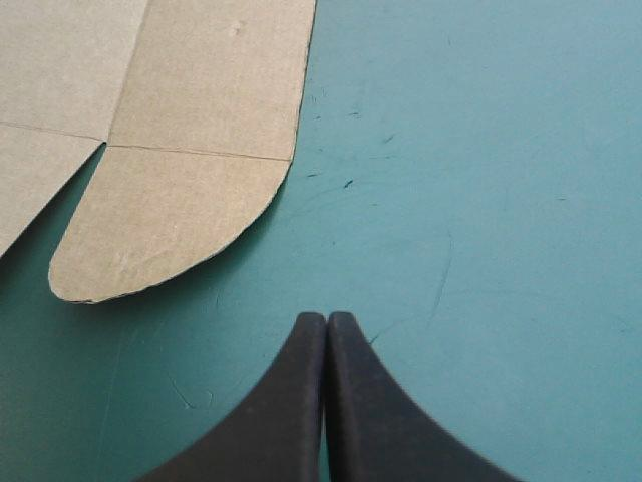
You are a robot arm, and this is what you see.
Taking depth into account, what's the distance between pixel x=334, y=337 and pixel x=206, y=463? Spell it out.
four centimetres

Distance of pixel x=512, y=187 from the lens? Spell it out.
twenty centimetres

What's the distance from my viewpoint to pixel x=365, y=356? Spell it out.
ten centimetres

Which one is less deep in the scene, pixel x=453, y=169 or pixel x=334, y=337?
pixel x=334, y=337

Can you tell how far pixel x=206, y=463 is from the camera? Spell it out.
six centimetres

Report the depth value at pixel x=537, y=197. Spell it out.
twenty centimetres

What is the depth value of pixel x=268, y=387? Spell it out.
eight centimetres

